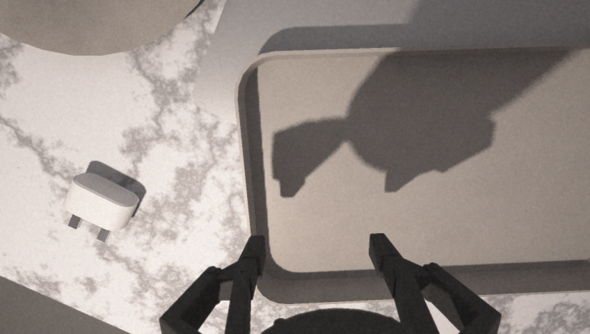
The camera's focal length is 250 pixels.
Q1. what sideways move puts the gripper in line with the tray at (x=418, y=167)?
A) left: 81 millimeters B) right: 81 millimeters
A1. B) right: 81 millimeters

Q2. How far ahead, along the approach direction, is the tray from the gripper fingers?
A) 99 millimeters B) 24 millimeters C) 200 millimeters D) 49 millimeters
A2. D) 49 millimeters

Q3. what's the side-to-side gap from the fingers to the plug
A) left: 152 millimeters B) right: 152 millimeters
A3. A) left: 152 millimeters

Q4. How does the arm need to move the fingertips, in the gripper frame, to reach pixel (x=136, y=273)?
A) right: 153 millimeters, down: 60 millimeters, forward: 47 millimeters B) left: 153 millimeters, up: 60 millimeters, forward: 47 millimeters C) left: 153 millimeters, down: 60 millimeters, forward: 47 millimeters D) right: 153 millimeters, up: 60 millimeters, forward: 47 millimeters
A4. C) left: 153 millimeters, down: 60 millimeters, forward: 47 millimeters

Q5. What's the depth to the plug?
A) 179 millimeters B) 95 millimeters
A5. A) 179 millimeters

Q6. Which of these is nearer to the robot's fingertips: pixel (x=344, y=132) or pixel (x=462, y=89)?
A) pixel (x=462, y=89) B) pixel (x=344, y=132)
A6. B) pixel (x=344, y=132)

